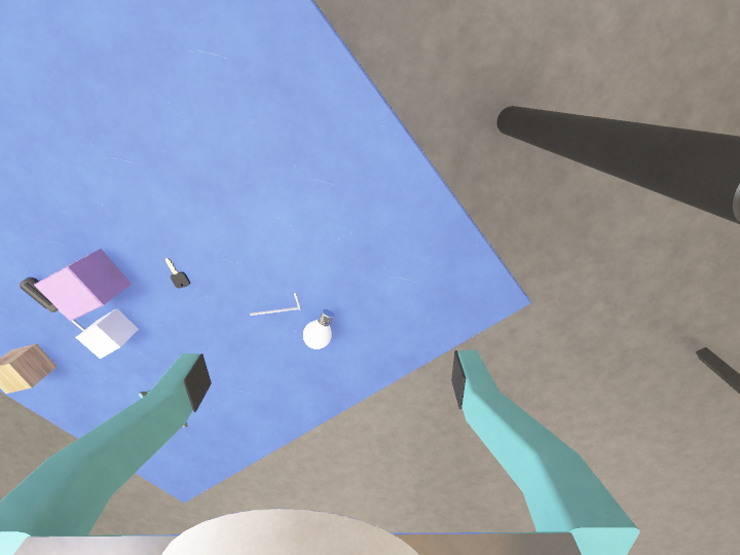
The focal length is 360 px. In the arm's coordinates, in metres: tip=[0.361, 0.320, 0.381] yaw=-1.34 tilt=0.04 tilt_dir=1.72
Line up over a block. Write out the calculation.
Block: at (83, 285)
Spot straight below the gripper: (367, 185)
Gap right in the picture: about -0.337 m
Gap up in the picture: about -0.103 m
Picture right, in the arm's axes = (cos(yaw), sin(yaw)) = (cos(-1.34), sin(-1.34)) = (0.229, -0.973)
Picture up, in the arm's axes = (-sin(yaw), cos(yaw)) = (0.973, 0.229)
Move = gap right * picture right + gap up * picture up = -0.337 * (0.229, -0.973) + (-0.103) * (0.973, 0.229) = (-0.177, 0.304) m
Target = tip + move = (0.361, 0.320) + (-0.177, 0.304) = (0.184, 0.624) m
Distance to move = sqrt((-0.177)^2 + 0.304^2) = 0.352 m
Lined up to begin with (within 0.02 m)? 0.352 >= 0.02, so no
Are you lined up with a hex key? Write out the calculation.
Hex key: at (284, 309)
Spot straight below the gripper: (367, 185)
Gap right in the picture: about -0.119 m
Gap up in the picture: about -0.169 m
Picture right, in the arm's axes = (cos(yaw), sin(yaw)) = (cos(-1.34), sin(-1.34)) = (0.229, -0.973)
Picture up, in the arm's axes = (-sin(yaw), cos(yaw)) = (0.973, 0.229)
Move = gap right * picture right + gap up * picture up = -0.119 * (0.229, -0.973) + (-0.169) * (0.973, 0.229) = (-0.192, 0.077) m
Target = tip + move = (0.361, 0.320) + (-0.192, 0.077) = (0.169, 0.397) m
Distance to move = sqrt((-0.192)^2 + 0.077^2) = 0.207 m
Lined up (within 0.02 m)? 0.207 >= 0.02, so no
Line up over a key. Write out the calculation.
Key: at (177, 275)
Spot straight below the gripper: (367, 185)
Gap right in the picture: about -0.256 m
Gap up in the picture: about -0.118 m
Picture right, in the arm's axes = (cos(yaw), sin(yaw)) = (cos(-1.34), sin(-1.34)) = (0.229, -0.973)
Picture up, in the arm's axes = (-sin(yaw), cos(yaw)) = (0.973, 0.229)
Move = gap right * picture right + gap up * picture up = -0.256 * (0.229, -0.973) + (-0.118) * (0.973, 0.229) = (-0.173, 0.222) m
Target = tip + move = (0.361, 0.320) + (-0.173, 0.222) = (0.188, 0.542) m
Distance to move = sqrt((-0.173)^2 + 0.222^2) = 0.281 m
Lined up to begin with (within 0.02 m)? 0.281 >= 0.02, so no
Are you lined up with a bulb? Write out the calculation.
Bulb: at (319, 331)
Spot straight below the gripper: (367, 185)
Gap right in the picture: about -0.066 m
Gap up in the picture: about -0.185 m
Picture right, in the arm's axes = (cos(yaw), sin(yaw)) = (cos(-1.34), sin(-1.34)) = (0.229, -0.973)
Picture up, in the arm's axes = (-sin(yaw), cos(yaw)) = (0.973, 0.229)
Move = gap right * picture right + gap up * picture up = -0.066 * (0.229, -0.973) + (-0.185) * (0.973, 0.229) = (-0.195, 0.022) m
Target = tip + move = (0.361, 0.320) + (-0.195, 0.022) = (0.166, 0.342) m
Distance to move = sqrt((-0.195)^2 + 0.022^2) = 0.196 m
Lined up (within 0.02 m)? 0.196 >= 0.02, so no
